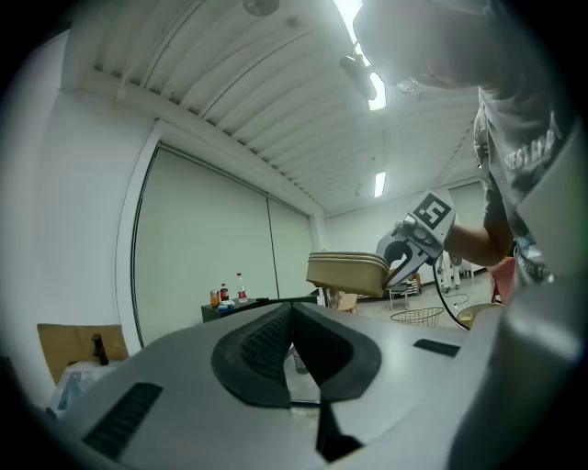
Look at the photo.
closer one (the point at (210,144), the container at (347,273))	The container at (347,273)
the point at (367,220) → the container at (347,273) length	13.8 ft
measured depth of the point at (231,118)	4.0 ft
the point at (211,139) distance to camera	4.0 ft
